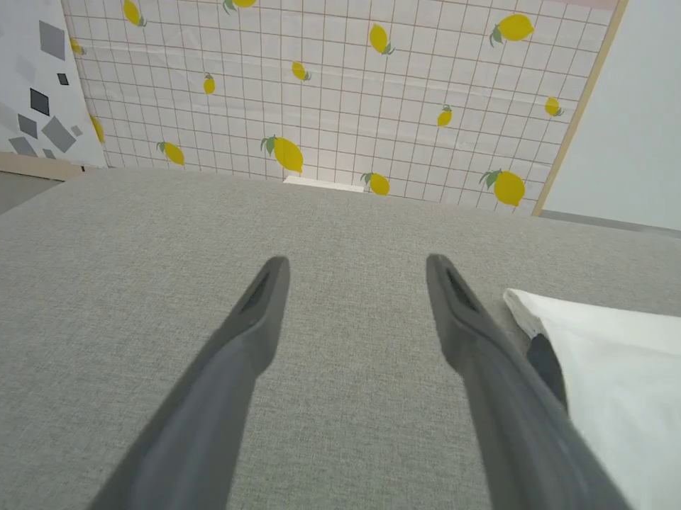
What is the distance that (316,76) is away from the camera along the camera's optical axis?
0.782 m

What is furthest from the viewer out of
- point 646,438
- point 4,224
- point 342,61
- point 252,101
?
point 252,101

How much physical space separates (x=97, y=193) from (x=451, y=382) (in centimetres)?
41.0

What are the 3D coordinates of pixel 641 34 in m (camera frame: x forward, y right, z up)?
(0.753, 0.697, 0.511)

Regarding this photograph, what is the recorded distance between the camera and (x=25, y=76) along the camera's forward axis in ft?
2.874

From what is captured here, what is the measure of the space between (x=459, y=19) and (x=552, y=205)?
2.025ft

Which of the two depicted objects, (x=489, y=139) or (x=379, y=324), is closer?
(x=379, y=324)

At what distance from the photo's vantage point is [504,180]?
0.846 metres

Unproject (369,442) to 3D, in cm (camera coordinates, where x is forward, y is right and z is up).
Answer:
(18.8, 1.5, -9.9)

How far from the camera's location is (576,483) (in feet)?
0.168

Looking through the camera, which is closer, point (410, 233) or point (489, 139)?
point (410, 233)

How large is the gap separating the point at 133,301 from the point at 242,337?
0.215m

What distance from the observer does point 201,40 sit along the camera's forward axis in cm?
77.3

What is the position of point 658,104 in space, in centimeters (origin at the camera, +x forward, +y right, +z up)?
(83.1, 80.1, 37.9)

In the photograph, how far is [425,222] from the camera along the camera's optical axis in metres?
0.371

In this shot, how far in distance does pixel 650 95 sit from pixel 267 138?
96.7 cm

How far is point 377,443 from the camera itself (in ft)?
0.614

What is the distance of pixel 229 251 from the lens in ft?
1.009

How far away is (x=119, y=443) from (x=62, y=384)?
2.28 inches

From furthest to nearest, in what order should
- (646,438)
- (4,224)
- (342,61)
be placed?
(342,61) > (4,224) > (646,438)

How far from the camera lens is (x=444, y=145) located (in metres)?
0.823

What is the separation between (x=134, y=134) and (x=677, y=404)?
114.3 cm

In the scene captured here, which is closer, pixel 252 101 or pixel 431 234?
pixel 431 234
